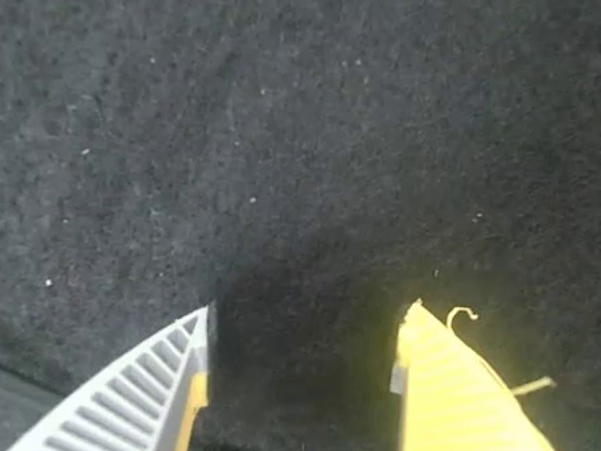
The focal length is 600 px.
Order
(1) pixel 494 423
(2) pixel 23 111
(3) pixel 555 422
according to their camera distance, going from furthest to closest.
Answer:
(3) pixel 555 422 → (2) pixel 23 111 → (1) pixel 494 423

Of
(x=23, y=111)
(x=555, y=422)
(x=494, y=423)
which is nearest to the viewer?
(x=494, y=423)

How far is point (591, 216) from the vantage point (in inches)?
4.97

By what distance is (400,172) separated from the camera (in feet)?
0.397

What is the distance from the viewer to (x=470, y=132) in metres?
0.120

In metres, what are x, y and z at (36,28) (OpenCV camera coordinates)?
(-0.048, -0.036, 0.109)

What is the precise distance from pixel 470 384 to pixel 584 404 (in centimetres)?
5.6

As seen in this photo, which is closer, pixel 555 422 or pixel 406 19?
pixel 406 19

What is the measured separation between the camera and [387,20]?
115 mm

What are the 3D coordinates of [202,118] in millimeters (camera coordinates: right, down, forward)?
(-19, -21, 115)

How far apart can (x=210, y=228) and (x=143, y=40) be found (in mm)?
38

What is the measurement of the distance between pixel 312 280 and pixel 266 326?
0.046 feet

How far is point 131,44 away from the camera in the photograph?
0.111 m

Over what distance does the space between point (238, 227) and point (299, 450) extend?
53 millimetres

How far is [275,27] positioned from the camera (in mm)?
113

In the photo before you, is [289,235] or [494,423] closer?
[494,423]

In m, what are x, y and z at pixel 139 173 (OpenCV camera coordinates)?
(-0.032, -0.010, 0.117)

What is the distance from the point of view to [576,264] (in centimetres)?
12.8

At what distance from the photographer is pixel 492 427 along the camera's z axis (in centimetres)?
8.6

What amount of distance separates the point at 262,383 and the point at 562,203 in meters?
0.072

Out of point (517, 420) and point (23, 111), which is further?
point (23, 111)

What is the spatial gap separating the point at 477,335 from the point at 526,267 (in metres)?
0.018

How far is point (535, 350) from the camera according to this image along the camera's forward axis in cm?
13.2
